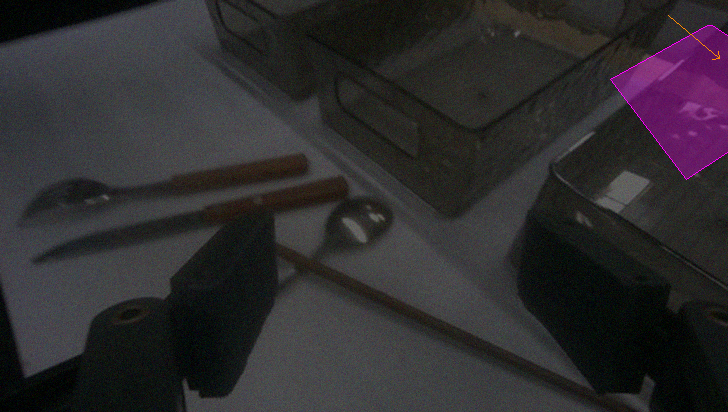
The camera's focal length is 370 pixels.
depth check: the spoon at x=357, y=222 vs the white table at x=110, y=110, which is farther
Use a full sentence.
Ranking the spoon at x=357, y=222 and the white table at x=110, y=110 by depth, the farther comes out as the white table.
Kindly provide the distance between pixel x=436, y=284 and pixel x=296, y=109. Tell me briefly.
distance from pixel x=436, y=284 to pixel x=296, y=109 is roughly 20.2 centimetres
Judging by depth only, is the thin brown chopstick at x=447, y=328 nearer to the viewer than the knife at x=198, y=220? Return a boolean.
True
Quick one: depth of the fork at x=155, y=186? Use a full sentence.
Seen from the camera, the fork at x=155, y=186 lies at a depth of 26.7 centimetres.
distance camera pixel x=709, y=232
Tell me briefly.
Pixel x=709, y=232 appears at a camera distance of 23.9 centimetres.
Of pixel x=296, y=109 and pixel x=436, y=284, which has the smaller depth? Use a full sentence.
Out of pixel x=296, y=109 and pixel x=436, y=284, closest to the camera is pixel x=436, y=284.
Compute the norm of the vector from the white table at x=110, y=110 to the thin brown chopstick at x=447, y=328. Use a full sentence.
The white table at x=110, y=110 and the thin brown chopstick at x=447, y=328 sit about 34.2 centimetres from each other.
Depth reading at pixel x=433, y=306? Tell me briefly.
The camera sees pixel x=433, y=306 at a depth of 21.2 centimetres.
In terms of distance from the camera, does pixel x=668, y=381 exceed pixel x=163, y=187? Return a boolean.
False
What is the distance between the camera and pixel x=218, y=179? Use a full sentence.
By my estimate, pixel x=218, y=179 is 26.7 centimetres from the camera.
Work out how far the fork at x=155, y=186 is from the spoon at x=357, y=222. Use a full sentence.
The direct distance between the fork at x=155, y=186 and the spoon at x=357, y=222 works out to 14.9 centimetres.
